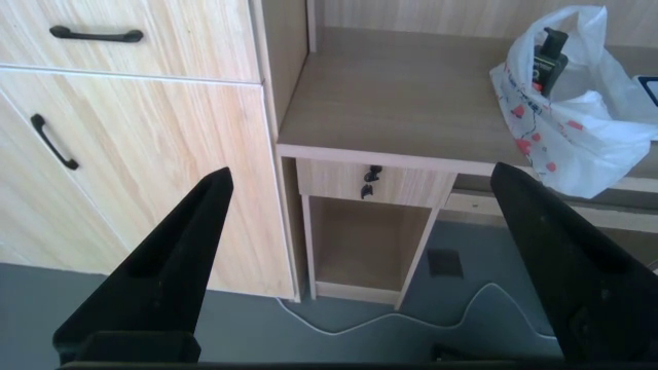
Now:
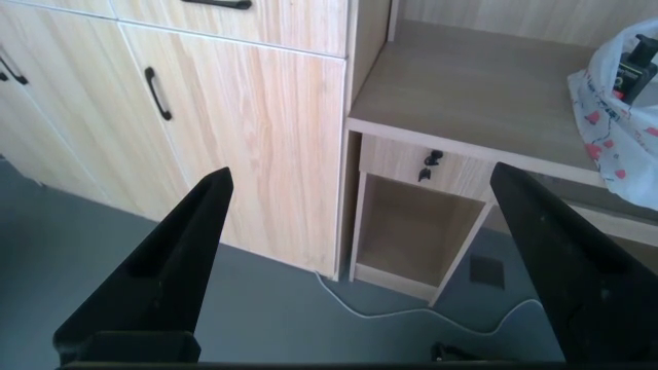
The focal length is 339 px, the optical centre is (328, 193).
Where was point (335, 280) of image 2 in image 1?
[297, 301]
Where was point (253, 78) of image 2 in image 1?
[163, 114]
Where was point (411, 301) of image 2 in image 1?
[377, 308]
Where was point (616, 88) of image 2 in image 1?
[534, 81]
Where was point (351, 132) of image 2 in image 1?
[283, 158]
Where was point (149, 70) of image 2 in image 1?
[37, 117]
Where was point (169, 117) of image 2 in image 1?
[75, 166]
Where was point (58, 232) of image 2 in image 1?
out of view
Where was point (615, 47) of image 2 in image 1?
[527, 42]
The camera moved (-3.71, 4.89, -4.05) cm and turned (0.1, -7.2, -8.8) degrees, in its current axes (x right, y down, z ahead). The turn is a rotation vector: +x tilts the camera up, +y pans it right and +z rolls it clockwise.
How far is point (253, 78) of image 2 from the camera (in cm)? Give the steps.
In image 1: (163, 114)
Lens distortion: small
Corrected for the turn = (163, 114) rotated by (-0.1, 7.2, 8.8) degrees = (226, 98)
Shift in x = 226 - 253 = -27 px
Pixels from centre = 226 - 328 = -102 px
Depth = (focal length · move right - pixels from centre · move ahead) / shift = (339 · (-3.71) - (-102) · (-4.05)) / (-27) = (-1257.69 - 413.1) / (-27) = -1670.79 / (-27) = 61.9 cm
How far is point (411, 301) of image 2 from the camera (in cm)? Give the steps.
In image 1: (377, 308)
Lens distortion: small
Corrected for the turn = (377, 308) rotated by (-0.1, 7.2, 8.8) degrees = (402, 321)
Shift in y = 321 - 301 = 20 px
Pixels from centre = 321 - 193 = 128 px
Depth = (focal length · move down - pixels from centre · move ahead) / shift = (339 · 4.89 - 128 · (-4.05)) / 20 = (1657.71 - (-518.4)) / 20 = 2176.11 / 20 = 108.8 cm
